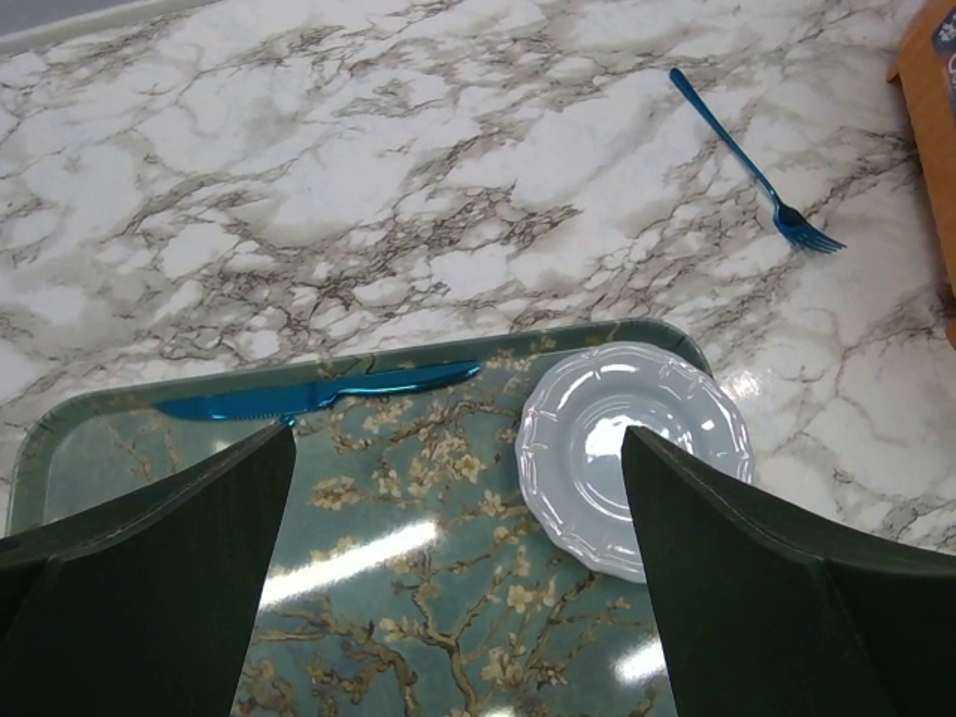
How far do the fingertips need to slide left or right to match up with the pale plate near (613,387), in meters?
0.092 meters right
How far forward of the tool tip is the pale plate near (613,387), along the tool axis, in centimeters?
Around 15.3 centimeters
